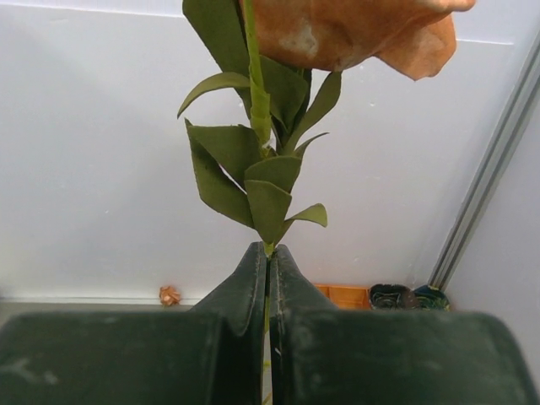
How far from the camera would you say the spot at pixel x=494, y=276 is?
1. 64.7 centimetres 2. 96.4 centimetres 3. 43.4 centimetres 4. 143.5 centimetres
1.
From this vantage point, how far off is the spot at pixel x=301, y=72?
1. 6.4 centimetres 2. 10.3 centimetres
2.
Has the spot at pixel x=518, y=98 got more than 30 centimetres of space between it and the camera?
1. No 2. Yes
2.
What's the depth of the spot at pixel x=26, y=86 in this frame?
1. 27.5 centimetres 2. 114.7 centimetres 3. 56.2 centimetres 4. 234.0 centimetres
3.
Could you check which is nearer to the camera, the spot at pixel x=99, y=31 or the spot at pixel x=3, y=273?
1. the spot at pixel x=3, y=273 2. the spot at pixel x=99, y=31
2.
